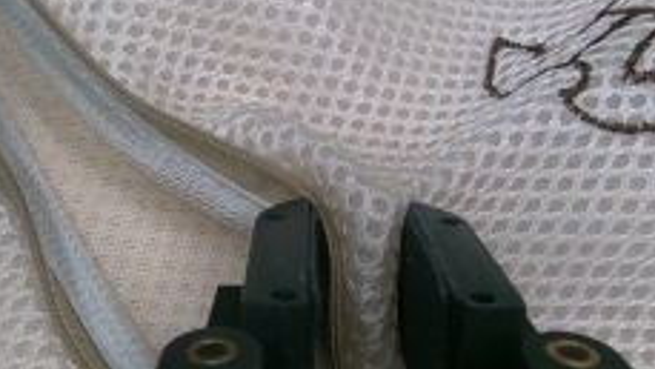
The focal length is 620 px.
The actual distance between the point at (639, 195) and the point at (87, 95) is close to 9 centimeters.
The actual distance between the point at (413, 296) and the point at (173, 293) is close to 4 centimeters.
The actual distance between the point at (347, 238) and the point at (195, 84) is close to 4 centimeters.
Between the point at (473, 296) and the point at (87, 95), the one closer to the camera is the point at (473, 296).
The image puts the point at (413, 296) at a depth of 9 centimeters.
The point at (639, 195) is at a depth of 10 centimeters.
The distance between the camera and the point at (173, 293) comes out to 9 centimeters.
In this image, the depth of the point at (195, 84) is roughly 11 centimeters.
